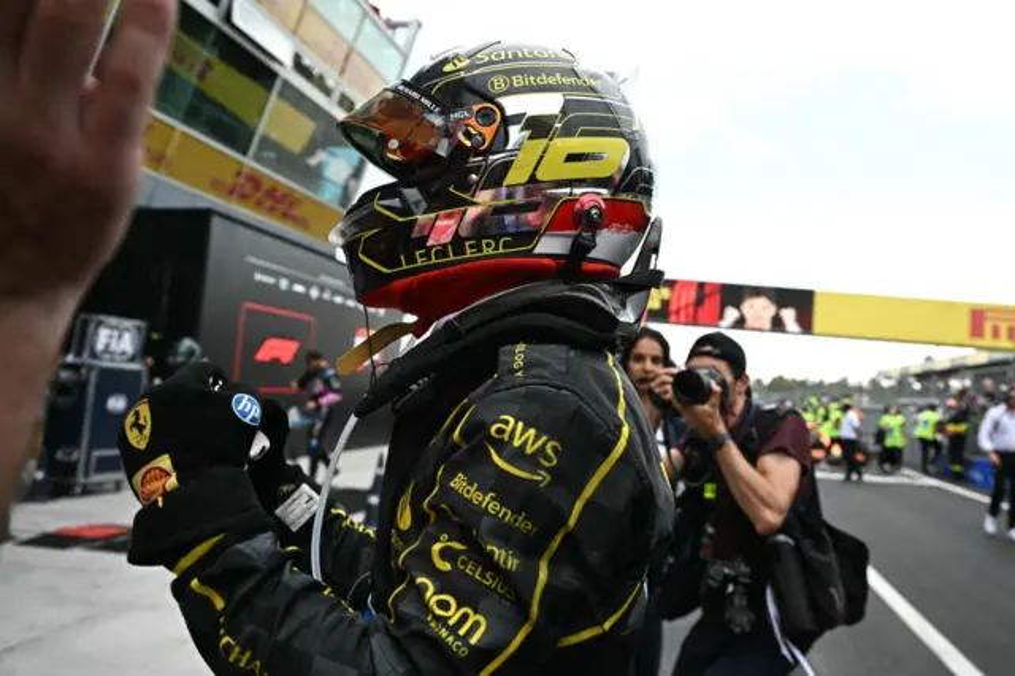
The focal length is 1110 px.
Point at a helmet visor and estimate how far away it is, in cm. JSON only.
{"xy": [403, 132], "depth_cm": 111.3}
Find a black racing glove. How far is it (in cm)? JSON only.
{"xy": [191, 464], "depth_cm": 92.9}
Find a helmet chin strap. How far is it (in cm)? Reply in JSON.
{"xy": [371, 346], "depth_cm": 113.3}
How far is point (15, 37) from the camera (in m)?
0.594
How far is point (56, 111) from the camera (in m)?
0.597
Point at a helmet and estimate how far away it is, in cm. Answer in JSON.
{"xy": [494, 180], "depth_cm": 108.6}
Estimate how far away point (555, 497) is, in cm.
87.8
